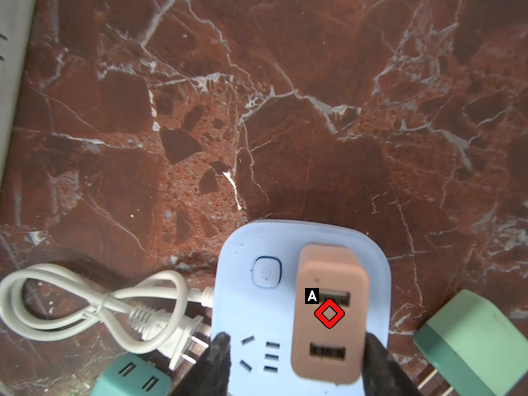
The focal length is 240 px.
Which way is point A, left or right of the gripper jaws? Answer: right
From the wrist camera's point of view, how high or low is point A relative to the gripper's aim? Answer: up 2.0 centimeters
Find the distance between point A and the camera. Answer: 8.2 centimeters
